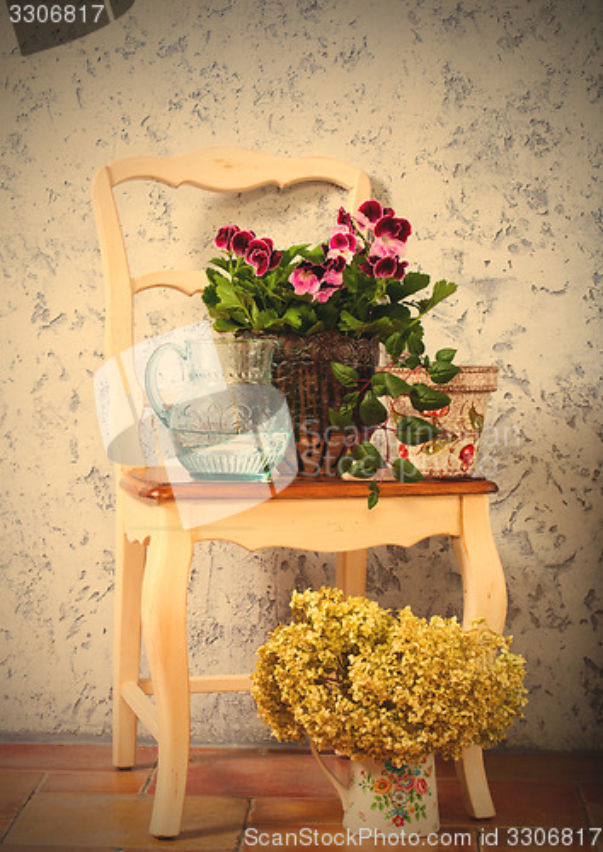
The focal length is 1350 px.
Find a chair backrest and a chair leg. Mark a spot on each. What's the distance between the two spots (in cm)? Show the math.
Chair backrest: pixel (201, 178), depth ≈ 201.6 cm
Chair leg: pixel (486, 607), depth ≈ 173.8 cm
Difference across the image ≈ 71.5 cm
Depth difference = 201.6 - 173.8 = 27.8 cm
Distance = √(difference across the image² + depth difference²) = √(71.5² + 27.8²) = 76.7 cm
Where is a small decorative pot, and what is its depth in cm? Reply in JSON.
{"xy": [387, 796], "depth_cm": 163.6}
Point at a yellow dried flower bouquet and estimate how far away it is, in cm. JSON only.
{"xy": [385, 680], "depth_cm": 157.8}
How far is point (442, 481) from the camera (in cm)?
174.8
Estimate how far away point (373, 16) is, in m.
2.105
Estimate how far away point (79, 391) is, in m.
2.114
